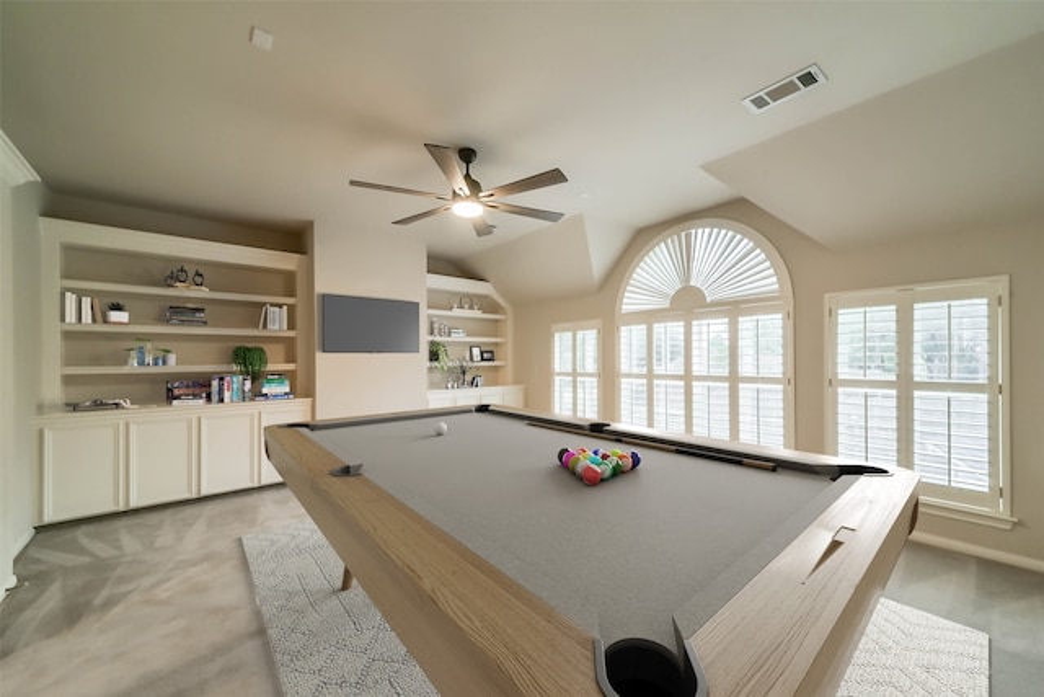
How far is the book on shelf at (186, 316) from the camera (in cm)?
354.9
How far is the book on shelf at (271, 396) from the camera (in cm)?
382.2
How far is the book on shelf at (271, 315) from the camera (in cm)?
392.6
